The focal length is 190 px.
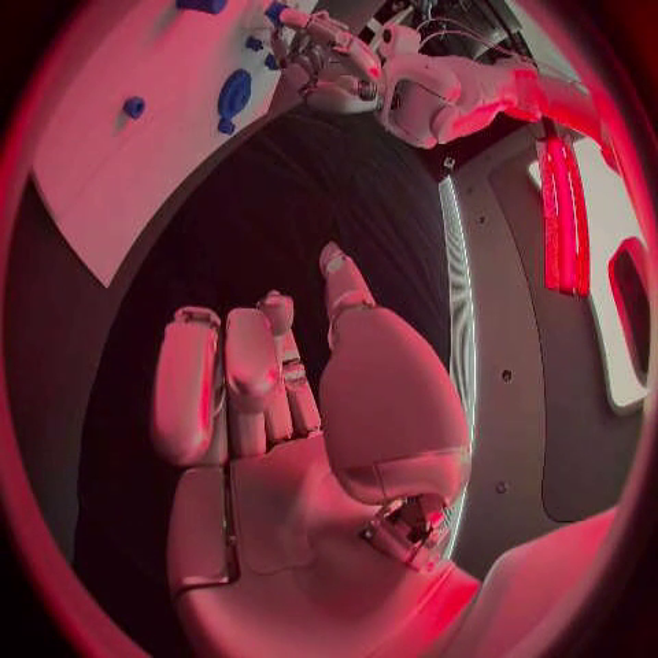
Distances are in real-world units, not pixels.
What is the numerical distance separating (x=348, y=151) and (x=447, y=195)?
1.879 metres

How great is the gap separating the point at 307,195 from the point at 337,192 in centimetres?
20.7

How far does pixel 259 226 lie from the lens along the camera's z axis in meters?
0.636

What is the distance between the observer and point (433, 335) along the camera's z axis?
47.34 inches

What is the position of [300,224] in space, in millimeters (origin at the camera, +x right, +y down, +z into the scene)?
(-99, -360, 739)

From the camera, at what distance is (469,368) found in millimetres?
1208

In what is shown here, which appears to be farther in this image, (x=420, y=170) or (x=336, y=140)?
(x=420, y=170)

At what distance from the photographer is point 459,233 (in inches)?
65.70

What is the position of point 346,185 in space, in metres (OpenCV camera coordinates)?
(0.128, -0.662, 0.937)

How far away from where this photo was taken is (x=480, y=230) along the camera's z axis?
57.10 inches

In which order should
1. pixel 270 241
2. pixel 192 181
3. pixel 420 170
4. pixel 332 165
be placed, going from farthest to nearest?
pixel 420 170
pixel 332 165
pixel 270 241
pixel 192 181

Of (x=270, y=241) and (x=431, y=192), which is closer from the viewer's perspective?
(x=270, y=241)

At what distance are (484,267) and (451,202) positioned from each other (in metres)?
1.033

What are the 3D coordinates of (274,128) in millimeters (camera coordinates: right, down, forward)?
(-256, -842, 725)

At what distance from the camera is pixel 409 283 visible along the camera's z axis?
43.82 inches

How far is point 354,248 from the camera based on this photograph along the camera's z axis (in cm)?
88.8

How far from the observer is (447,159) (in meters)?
1.900

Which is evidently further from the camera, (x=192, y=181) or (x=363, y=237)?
(x=363, y=237)

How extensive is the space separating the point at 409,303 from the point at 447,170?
243.8 cm

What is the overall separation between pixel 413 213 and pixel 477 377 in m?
1.227

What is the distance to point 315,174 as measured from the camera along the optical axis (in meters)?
0.827

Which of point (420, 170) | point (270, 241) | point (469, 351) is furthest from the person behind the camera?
point (420, 170)

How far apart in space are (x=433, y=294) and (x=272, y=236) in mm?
1253
